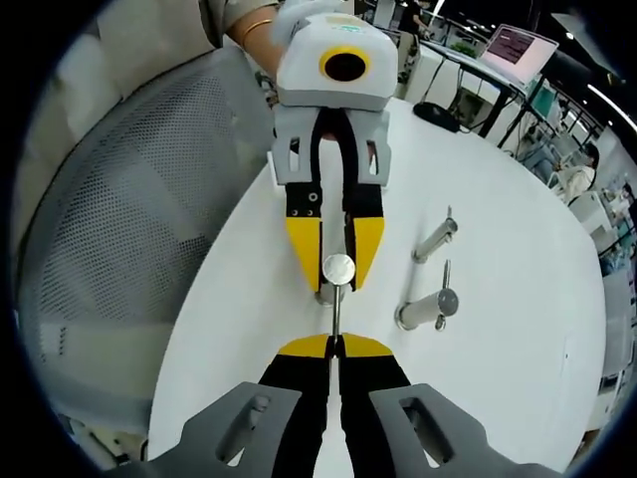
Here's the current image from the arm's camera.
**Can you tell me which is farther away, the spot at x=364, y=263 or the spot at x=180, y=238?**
spot at x=180, y=238

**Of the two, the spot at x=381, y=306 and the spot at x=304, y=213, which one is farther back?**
spot at x=381, y=306

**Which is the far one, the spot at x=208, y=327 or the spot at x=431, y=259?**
spot at x=431, y=259

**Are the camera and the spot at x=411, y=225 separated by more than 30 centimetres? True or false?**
False

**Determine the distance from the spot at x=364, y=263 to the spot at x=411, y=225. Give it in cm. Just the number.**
12.1

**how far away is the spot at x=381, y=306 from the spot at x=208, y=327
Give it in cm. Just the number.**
15.6

